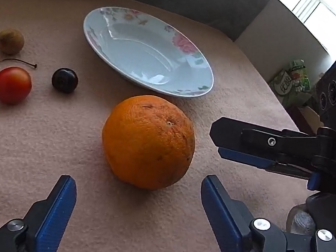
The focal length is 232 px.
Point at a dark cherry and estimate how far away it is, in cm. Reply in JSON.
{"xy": [65, 81], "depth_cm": 20.0}
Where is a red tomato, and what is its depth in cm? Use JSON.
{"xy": [13, 84], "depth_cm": 16.4}
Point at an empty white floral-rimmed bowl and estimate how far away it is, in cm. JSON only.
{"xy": [203, 79], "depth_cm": 28.9}
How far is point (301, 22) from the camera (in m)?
0.572
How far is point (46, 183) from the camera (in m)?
0.146
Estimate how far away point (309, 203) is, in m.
0.133
